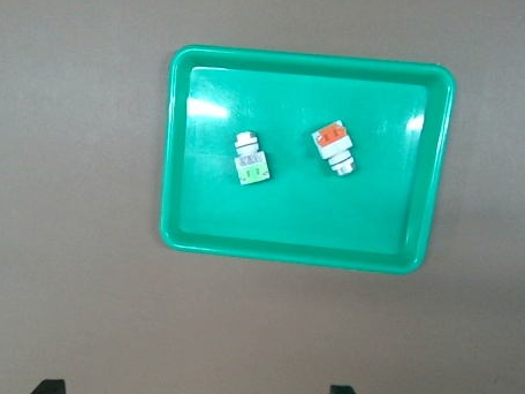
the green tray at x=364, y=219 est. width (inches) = 13
